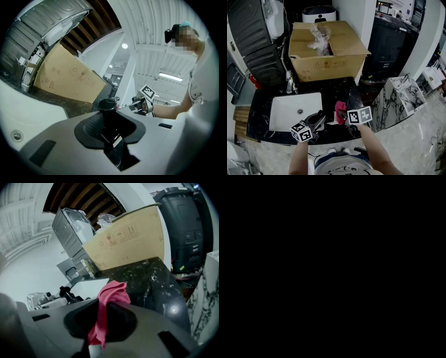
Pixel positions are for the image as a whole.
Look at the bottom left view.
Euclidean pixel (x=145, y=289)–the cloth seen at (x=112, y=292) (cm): 13.5
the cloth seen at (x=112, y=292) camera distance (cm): 9.9
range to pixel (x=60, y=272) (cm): 169.8
